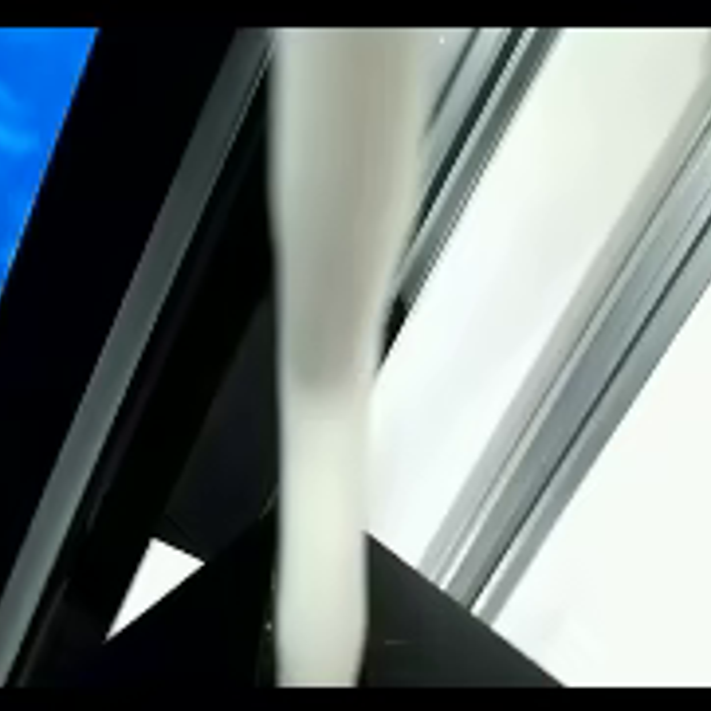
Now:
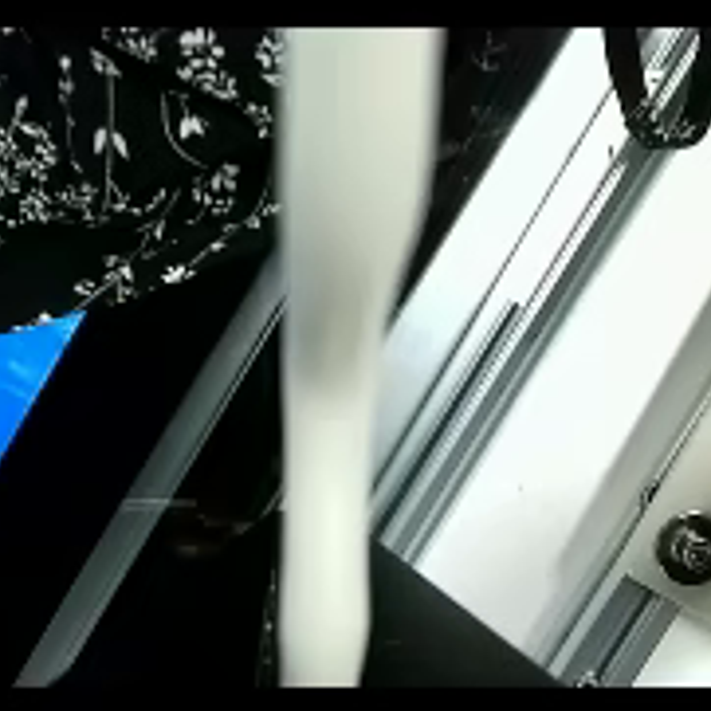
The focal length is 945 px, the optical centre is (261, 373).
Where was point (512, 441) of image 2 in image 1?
out of view
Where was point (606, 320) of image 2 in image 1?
out of view
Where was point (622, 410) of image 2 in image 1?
out of view
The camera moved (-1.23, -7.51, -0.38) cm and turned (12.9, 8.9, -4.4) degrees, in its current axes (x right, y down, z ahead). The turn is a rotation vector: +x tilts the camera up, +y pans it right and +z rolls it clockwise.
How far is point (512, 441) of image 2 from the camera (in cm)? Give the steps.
Same point in image 1: out of view, so can't triangulate
Estimated depth: about 27.2 cm
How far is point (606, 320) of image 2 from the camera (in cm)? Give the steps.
Same point in image 1: out of view, so can't triangulate
Estimated depth: about 26.8 cm
